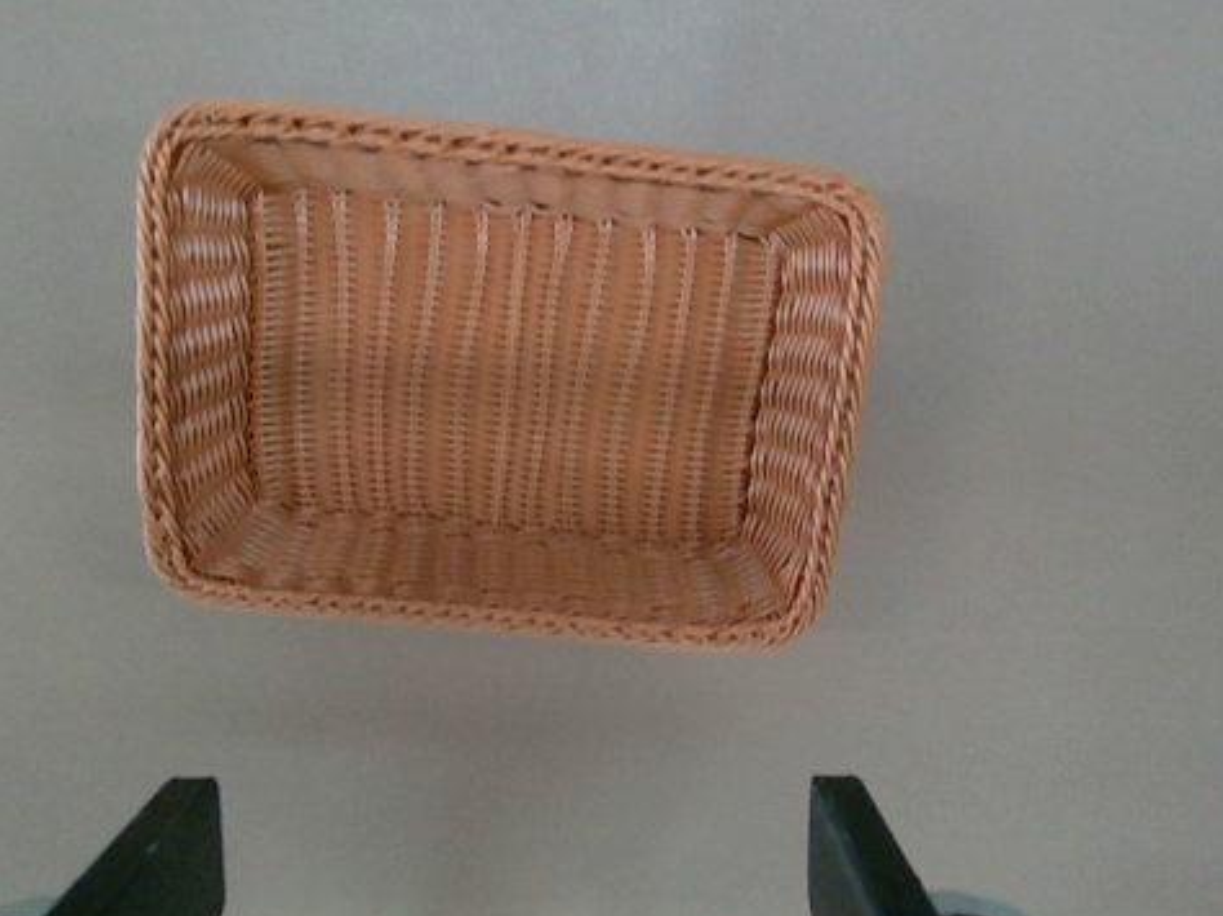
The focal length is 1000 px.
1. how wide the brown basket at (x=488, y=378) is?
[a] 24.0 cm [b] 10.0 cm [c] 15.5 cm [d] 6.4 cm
[a] 24.0 cm
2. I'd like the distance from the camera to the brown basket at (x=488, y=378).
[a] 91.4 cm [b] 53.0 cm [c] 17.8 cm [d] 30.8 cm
[b] 53.0 cm
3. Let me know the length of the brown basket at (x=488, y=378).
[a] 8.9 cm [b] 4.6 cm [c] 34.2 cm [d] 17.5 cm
[c] 34.2 cm
